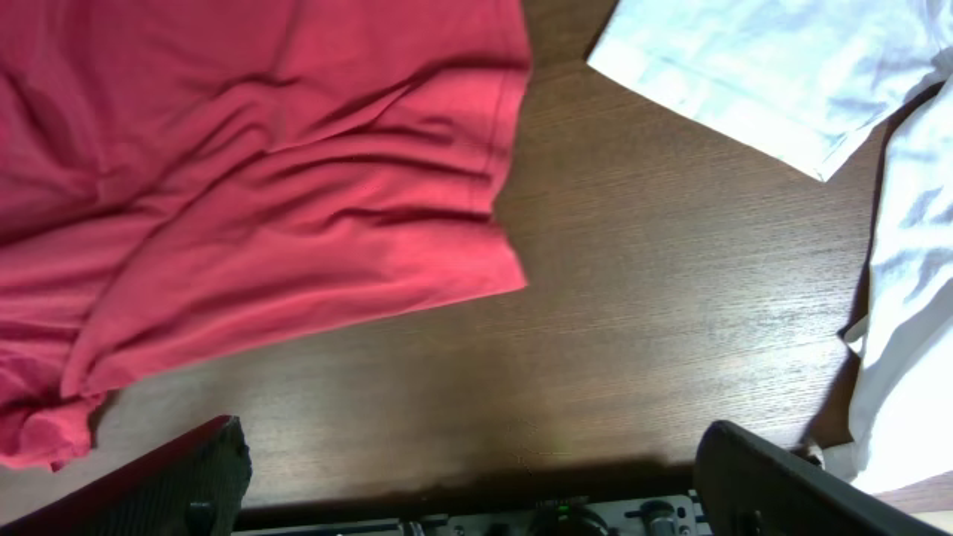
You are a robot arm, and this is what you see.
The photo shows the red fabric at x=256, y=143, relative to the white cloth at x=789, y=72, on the left.
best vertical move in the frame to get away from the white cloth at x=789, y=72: down
